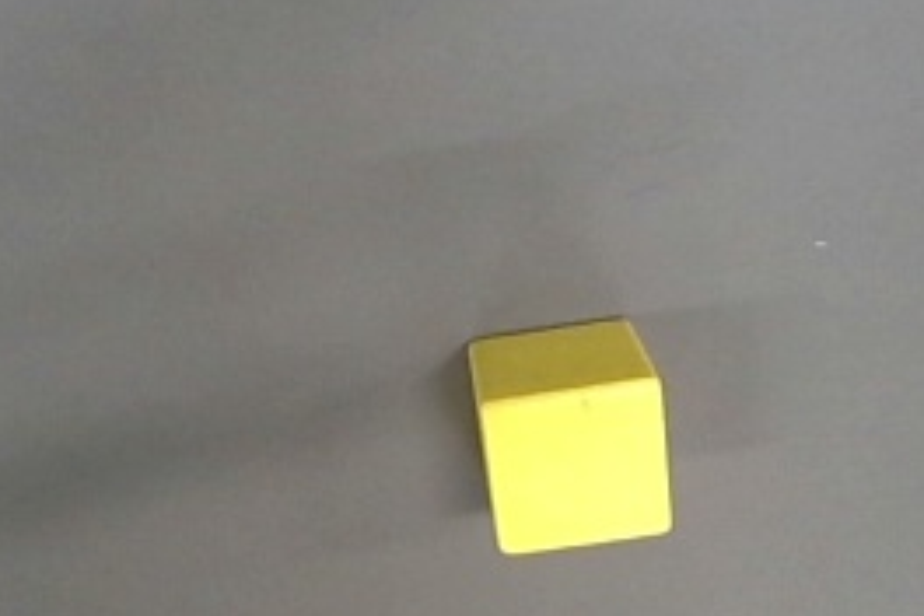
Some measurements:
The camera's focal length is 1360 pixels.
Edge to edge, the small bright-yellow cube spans 4.9 centimeters.
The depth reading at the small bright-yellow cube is 37.0 centimeters.
